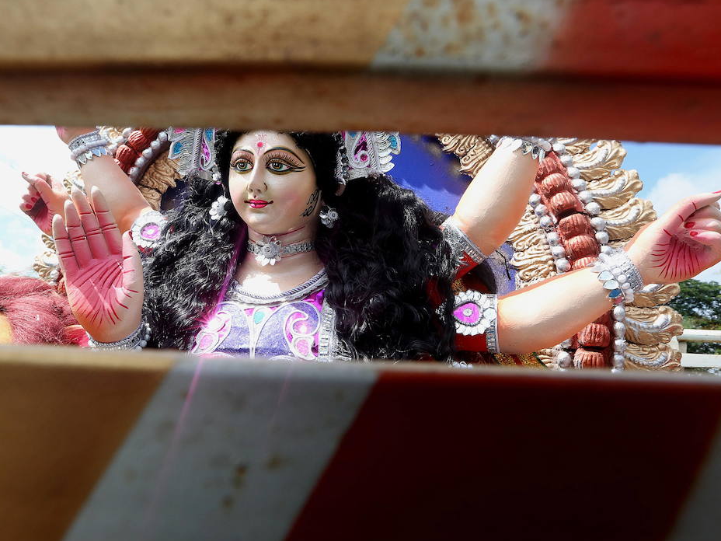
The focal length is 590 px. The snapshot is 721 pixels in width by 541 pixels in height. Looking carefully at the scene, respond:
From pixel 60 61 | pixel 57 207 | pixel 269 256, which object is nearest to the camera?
pixel 60 61

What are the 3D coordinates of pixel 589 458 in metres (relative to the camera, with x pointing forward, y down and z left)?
(0.24, 0.08, -0.09)

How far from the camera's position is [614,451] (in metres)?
0.24

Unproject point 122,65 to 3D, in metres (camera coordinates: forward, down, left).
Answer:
(0.22, -0.08, 0.09)

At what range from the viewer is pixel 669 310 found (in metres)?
1.49

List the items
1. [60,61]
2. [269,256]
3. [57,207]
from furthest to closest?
[269,256]
[57,207]
[60,61]

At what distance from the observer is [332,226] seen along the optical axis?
4.65 feet

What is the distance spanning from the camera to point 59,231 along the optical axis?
108cm

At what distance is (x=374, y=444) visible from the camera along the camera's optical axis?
24 centimetres

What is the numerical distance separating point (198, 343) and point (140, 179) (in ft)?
2.27

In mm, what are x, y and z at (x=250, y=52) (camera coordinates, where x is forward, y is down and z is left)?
(221, -83, 42)

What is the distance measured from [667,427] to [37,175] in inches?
43.1

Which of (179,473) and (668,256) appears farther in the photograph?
(668,256)

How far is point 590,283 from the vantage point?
126cm

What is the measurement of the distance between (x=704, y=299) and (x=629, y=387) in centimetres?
2059

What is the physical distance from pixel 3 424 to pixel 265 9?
0.20m

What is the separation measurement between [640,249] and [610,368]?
33cm

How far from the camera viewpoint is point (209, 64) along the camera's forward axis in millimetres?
222

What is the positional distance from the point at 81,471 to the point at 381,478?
0.12 m

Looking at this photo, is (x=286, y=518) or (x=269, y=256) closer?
(x=286, y=518)

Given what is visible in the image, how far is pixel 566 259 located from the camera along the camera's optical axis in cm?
150

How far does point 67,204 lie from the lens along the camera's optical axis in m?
1.07

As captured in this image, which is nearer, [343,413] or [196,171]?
[343,413]
